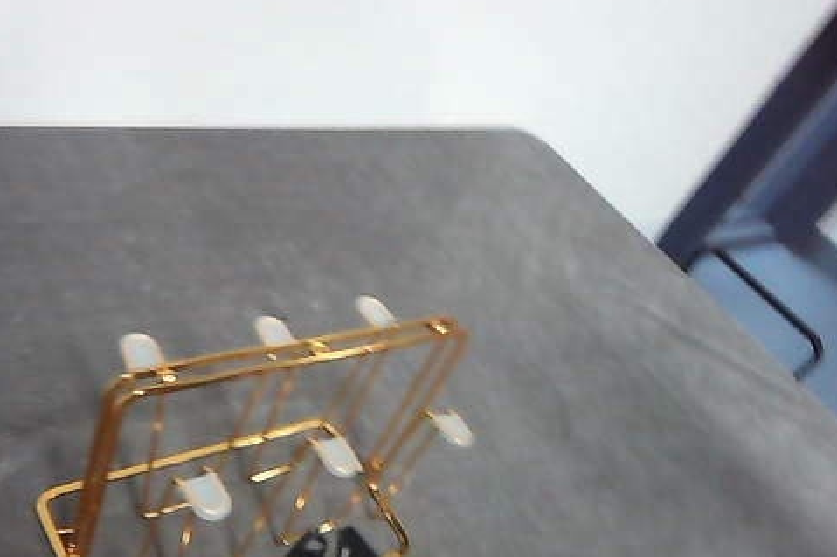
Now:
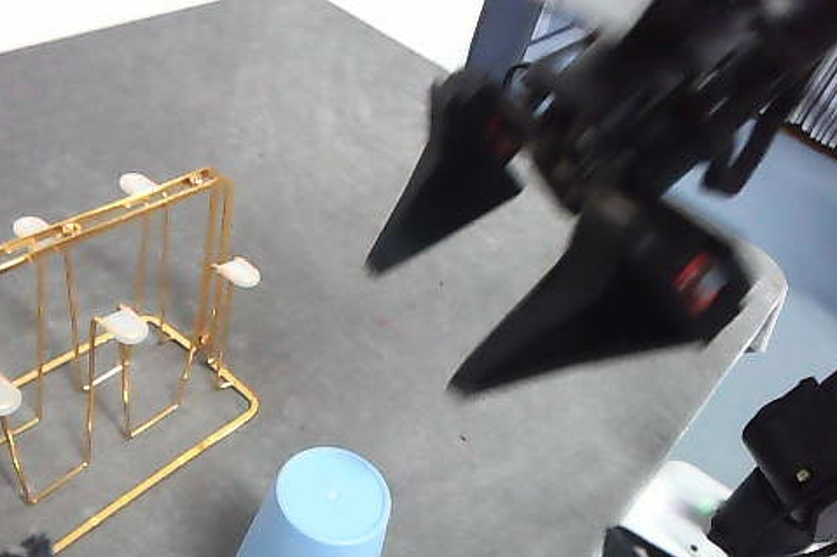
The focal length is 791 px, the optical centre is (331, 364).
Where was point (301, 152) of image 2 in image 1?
[501, 295]
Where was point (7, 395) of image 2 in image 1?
[219, 499]
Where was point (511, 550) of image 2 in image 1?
out of view
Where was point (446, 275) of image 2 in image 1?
[622, 464]
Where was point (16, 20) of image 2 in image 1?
[274, 102]
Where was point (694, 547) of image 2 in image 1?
out of view
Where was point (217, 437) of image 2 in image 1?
out of view
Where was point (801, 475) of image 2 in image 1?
out of view
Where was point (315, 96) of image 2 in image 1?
[525, 242]
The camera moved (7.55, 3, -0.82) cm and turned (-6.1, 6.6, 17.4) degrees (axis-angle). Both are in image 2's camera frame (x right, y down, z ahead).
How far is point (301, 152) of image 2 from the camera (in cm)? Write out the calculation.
In image 1: (501, 295)
Lens distortion: small
Corrected for the turn = (501, 295) rotated by (6.1, -6.6, -17.4) degrees = (370, 178)
Parallax in x = 370 - 301 = 69 px
Pixels from centre = 370 - 331 = 39 px
Depth = (focal length · move right - pixels from centre · move ahead) / parallax = (791 · 7.55 - 39 · (-0.82)) / 69 = (5972.05 - (-31.98)) / 69 = 6004.03 / 69 = 87.0 cm
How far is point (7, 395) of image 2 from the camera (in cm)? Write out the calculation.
In image 1: (219, 499)
Lens distortion: small
Corrected for the turn = (219, 499) rotated by (6.1, -6.6, -17.4) degrees = (161, 458)
Parallax in x = 161 - 7 = 154 px
Pixels from centre = 161 - 331 = -170 px
Depth = (focal length · move right - pixels from centre · move ahead) / parallax = (791 · 7.55 - (-170) · (-0.82)) / 154 = (5972.05 - 139.4) / 154 = 5832.65 / 154 = 37.9 cm
